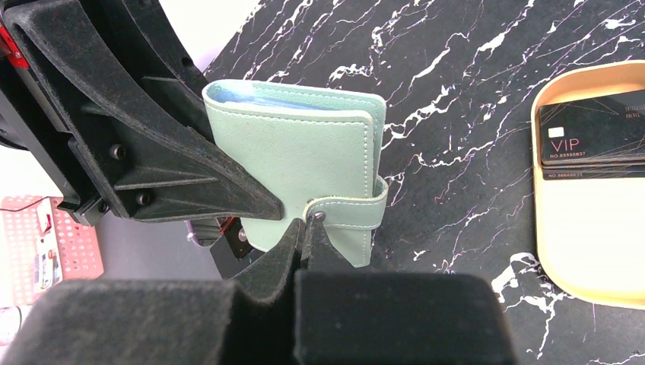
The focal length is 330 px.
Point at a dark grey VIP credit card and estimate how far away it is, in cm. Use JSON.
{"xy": [592, 128], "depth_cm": 27.7}
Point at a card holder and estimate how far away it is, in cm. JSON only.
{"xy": [299, 132], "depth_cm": 13.0}
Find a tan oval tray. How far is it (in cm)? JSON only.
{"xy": [589, 216], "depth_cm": 28.3}
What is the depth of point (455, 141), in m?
0.36
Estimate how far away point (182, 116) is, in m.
0.16
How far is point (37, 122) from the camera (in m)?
0.13
